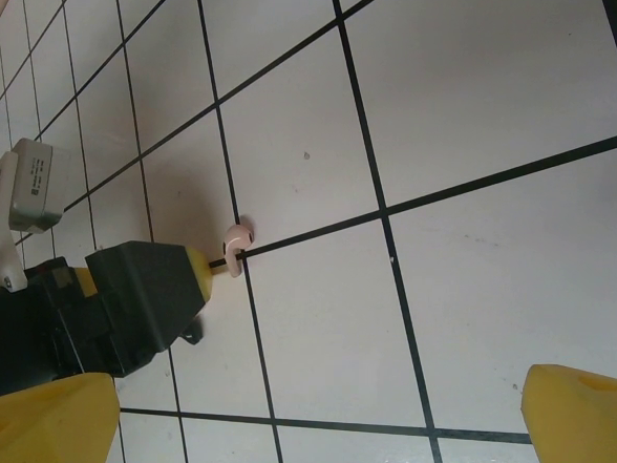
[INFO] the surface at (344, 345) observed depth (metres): 0.209
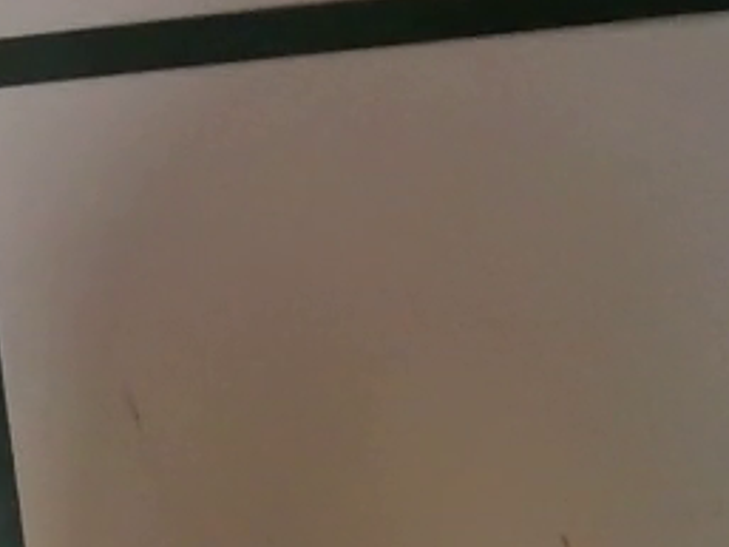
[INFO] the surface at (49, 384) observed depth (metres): 0.093
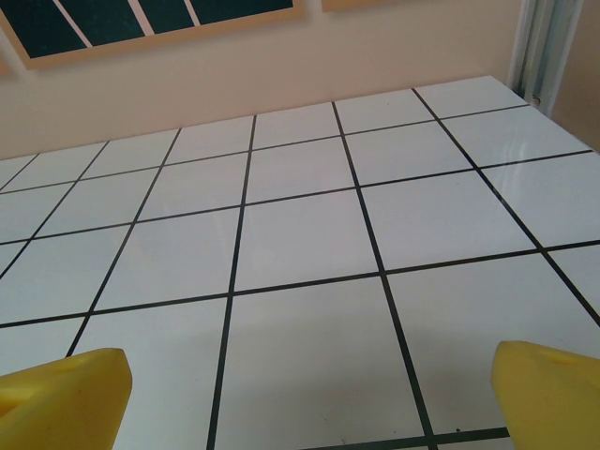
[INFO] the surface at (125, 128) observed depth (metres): 0.480
